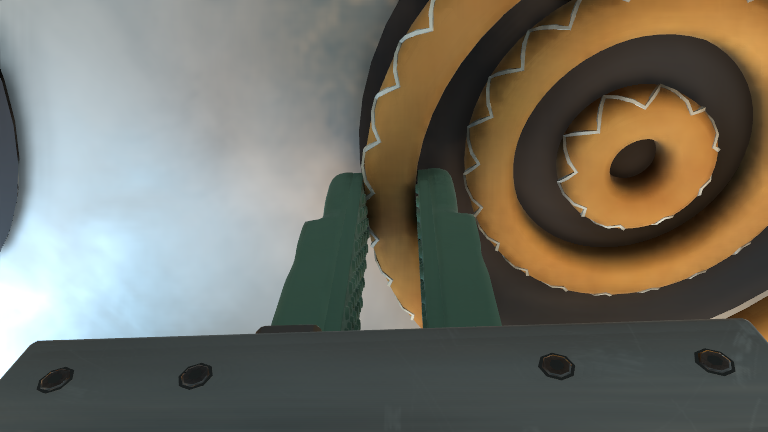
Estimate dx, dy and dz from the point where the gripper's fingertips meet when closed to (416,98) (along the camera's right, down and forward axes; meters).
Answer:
(0.006, -0.026, -0.028)

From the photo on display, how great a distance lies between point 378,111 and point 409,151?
0.047 ft

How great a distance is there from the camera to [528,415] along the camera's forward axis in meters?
0.063

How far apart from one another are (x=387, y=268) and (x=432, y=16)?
7.8 centimetres

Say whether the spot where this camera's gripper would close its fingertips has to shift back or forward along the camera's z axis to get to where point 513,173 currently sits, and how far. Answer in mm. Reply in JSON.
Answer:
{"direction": "forward", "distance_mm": 21}

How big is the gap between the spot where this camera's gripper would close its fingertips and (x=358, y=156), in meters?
0.031

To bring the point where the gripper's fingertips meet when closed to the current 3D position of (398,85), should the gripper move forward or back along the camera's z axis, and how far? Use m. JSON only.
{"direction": "back", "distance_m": 0.029}

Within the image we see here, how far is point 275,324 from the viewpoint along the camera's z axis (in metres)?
0.099

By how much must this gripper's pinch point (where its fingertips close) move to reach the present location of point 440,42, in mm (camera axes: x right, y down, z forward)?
(12, -38, -35)

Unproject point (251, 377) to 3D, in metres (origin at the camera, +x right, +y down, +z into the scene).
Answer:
(-0.019, 0.023, 0.071)

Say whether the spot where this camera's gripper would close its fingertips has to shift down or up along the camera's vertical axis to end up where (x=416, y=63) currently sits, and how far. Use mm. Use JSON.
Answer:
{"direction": "up", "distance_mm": 34}

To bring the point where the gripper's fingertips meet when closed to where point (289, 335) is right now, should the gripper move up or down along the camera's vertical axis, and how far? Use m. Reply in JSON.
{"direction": "down", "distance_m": 0.024}

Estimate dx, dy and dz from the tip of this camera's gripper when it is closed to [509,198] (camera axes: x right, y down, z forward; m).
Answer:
(0.041, 0.000, 0.011)

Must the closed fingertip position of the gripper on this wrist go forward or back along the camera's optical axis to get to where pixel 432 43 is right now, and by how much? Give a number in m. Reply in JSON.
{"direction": "back", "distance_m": 0.035}

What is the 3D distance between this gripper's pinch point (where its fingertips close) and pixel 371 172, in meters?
0.017

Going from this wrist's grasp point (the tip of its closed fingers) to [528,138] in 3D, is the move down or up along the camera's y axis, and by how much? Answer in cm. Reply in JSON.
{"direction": "up", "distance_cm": 2.1}

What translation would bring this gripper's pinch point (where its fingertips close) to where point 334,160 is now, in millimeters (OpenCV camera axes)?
(-21, -15, 25)

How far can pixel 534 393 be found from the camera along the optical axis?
0.215 ft

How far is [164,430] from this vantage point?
6.4cm
